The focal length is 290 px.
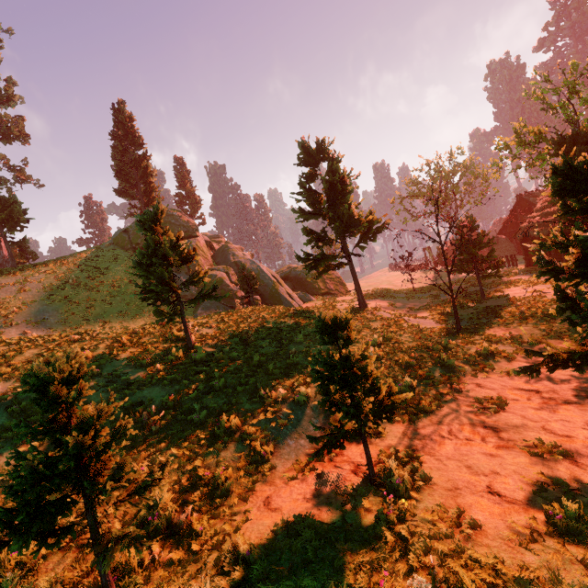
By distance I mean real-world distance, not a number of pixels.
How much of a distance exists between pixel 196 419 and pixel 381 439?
5.05 m

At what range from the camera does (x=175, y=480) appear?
6508mm

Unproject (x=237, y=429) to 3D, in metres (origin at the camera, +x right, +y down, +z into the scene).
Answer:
(-1.54, 3.69, 8.02)

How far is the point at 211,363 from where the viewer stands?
1129cm

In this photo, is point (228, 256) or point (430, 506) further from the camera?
point (228, 256)

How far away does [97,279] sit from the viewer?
2302cm

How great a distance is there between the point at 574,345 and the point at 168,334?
15021 millimetres

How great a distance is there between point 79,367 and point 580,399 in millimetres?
12031

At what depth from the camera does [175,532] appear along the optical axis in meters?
5.53

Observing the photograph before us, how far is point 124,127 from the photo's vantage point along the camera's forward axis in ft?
108

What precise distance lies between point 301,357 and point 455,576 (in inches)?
341

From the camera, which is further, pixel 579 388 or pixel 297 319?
pixel 297 319

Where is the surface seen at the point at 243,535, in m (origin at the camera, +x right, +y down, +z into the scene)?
(-0.90, 4.24, 5.16)

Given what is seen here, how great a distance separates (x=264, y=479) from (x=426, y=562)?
12.2ft

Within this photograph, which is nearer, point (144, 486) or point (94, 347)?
point (144, 486)

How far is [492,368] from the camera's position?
1091 cm

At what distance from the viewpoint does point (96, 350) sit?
1193 cm

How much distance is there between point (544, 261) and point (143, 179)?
3852 cm

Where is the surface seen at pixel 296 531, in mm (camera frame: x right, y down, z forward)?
(38, 3960, 4902)

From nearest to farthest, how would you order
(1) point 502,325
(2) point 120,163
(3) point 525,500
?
(3) point 525,500, (1) point 502,325, (2) point 120,163

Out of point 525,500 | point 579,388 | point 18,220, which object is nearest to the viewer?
point 525,500

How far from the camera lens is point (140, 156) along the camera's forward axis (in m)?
34.0

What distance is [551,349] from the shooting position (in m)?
6.10
